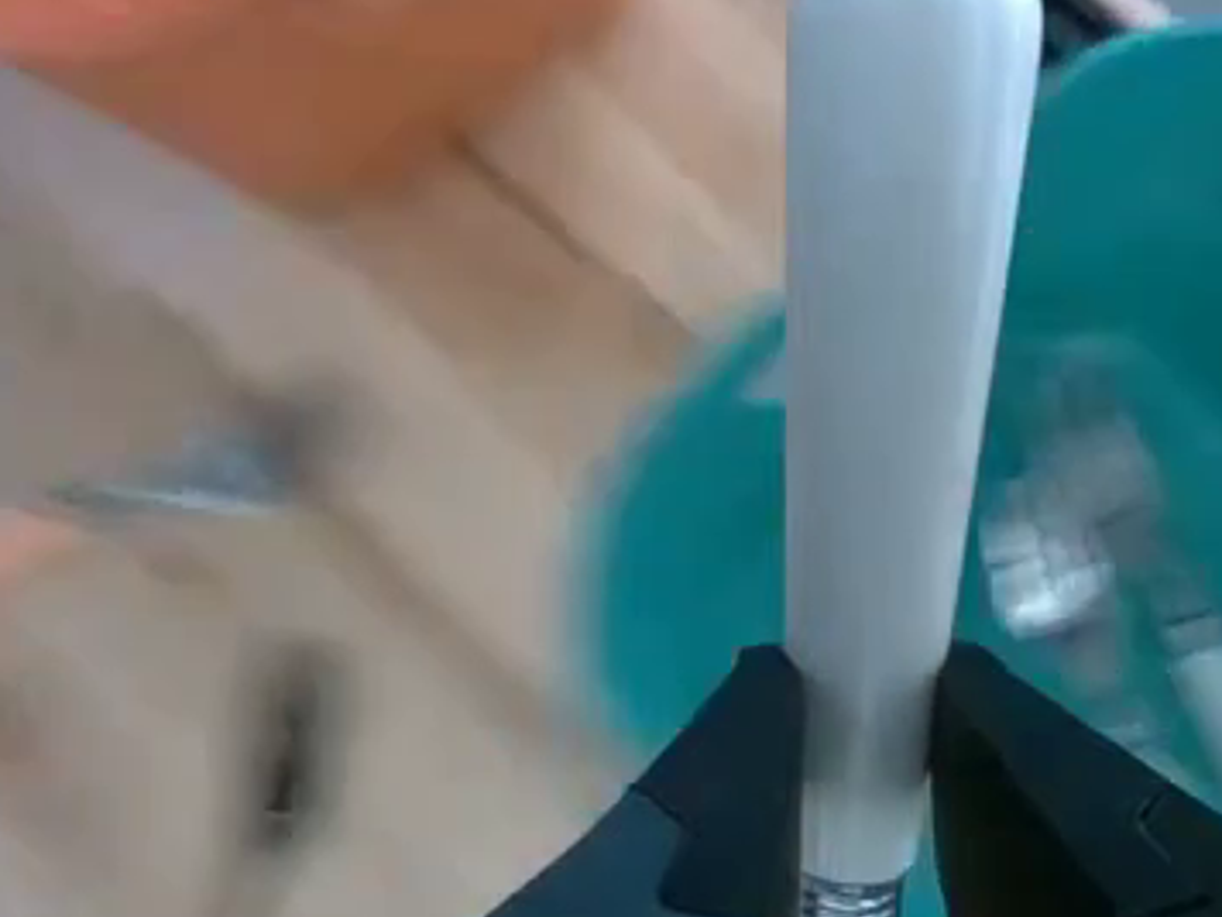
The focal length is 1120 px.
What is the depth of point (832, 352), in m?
0.084
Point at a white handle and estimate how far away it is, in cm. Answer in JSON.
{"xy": [911, 42], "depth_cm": 7.2}
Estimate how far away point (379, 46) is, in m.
0.264
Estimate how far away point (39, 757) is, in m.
0.303
